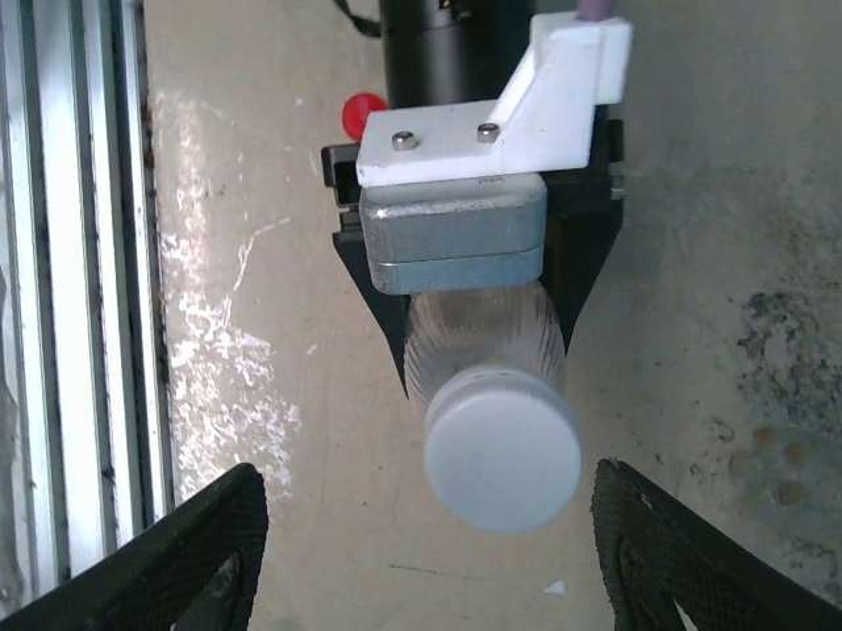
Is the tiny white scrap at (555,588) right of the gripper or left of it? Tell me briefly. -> I'm going with right.
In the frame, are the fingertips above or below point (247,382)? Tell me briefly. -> In the frame, the fingertips are below point (247,382).
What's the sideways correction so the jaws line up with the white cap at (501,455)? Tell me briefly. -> For the white cap at (501,455): 18mm right.
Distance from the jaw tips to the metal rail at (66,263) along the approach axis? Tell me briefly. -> 221mm from the fingertips.
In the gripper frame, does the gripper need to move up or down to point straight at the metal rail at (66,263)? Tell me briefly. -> You'd move down.
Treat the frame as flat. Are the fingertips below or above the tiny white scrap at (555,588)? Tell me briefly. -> In the frame, the fingertips are above the tiny white scrap at (555,588).
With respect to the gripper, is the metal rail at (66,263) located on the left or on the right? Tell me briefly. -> Left!
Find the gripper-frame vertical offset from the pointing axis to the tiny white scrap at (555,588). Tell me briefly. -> It's 240mm down.
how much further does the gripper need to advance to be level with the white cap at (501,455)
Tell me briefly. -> That'd be 25mm.
